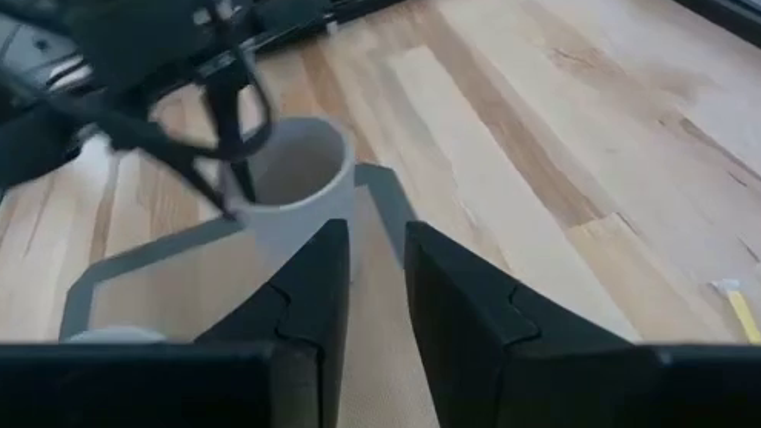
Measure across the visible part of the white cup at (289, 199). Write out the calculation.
True size ≈ 7.3 cm
Edges: (230, 201), (354, 197)
Size in the image = √((354 - 230)² + (201 - 197)²) = 124 px
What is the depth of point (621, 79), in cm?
41.8
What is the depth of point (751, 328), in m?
0.264
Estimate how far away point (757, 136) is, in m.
0.344
